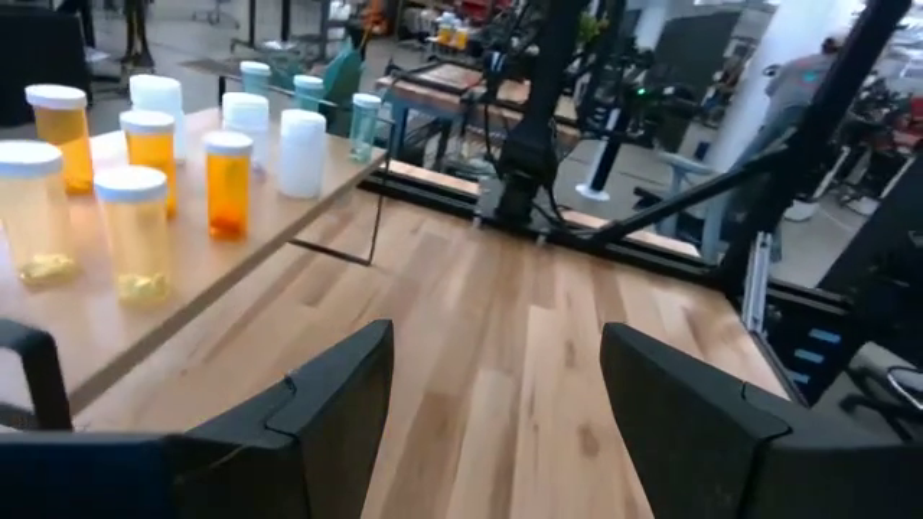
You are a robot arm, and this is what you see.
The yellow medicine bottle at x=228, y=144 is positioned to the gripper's left.
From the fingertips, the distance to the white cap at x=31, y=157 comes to 8.6 in.
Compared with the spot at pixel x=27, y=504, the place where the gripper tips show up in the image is higher.
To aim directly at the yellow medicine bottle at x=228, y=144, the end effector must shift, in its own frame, up.
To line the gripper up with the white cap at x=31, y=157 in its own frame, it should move 7.6 in to the left and 1.2 in up.
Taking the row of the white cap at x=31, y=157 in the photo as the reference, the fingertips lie below it.
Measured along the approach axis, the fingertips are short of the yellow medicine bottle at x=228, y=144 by 7.1 in.
